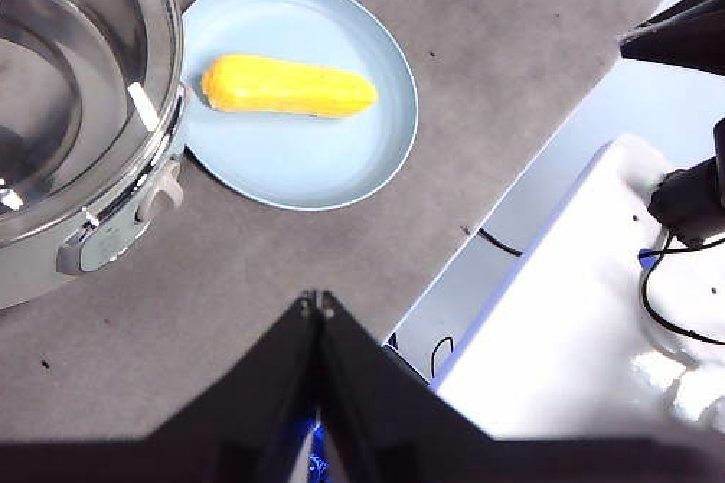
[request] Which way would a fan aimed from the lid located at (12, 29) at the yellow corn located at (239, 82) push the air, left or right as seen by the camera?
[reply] right
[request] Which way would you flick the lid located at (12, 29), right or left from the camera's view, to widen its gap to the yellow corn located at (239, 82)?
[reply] left
